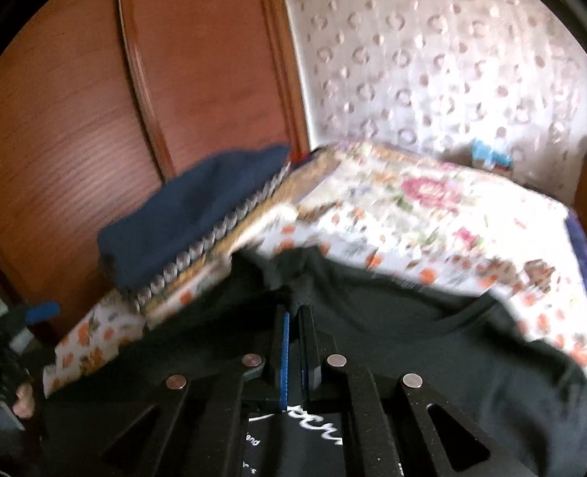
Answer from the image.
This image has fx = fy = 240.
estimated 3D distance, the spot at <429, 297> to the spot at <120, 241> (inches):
15.9
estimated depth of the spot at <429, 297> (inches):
9.3
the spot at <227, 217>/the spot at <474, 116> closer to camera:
spot at <227, 217>
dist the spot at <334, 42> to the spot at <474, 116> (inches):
45.0
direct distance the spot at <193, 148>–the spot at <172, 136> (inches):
3.9
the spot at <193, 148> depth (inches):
31.0
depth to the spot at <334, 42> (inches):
55.7
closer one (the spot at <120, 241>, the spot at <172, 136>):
spot at <120, 241>
